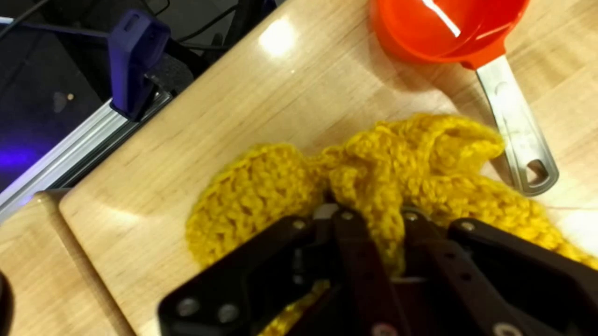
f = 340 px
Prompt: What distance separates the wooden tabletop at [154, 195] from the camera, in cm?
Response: 21.0

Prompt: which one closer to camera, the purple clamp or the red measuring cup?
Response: red measuring cup

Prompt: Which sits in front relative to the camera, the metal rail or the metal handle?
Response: metal handle

